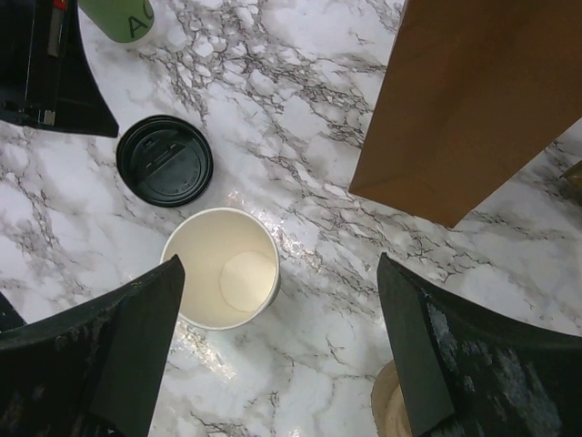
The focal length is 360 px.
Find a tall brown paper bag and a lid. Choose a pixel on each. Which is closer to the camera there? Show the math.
Tall brown paper bag: at (482, 86), depth ~ 19.6 cm
Lid: at (165, 157), depth ~ 37.8 cm
Depths: 19.6 < 37.8
Closer to the camera: tall brown paper bag
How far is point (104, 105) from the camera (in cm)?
30.2
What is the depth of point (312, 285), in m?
0.35
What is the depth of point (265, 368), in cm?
33.8
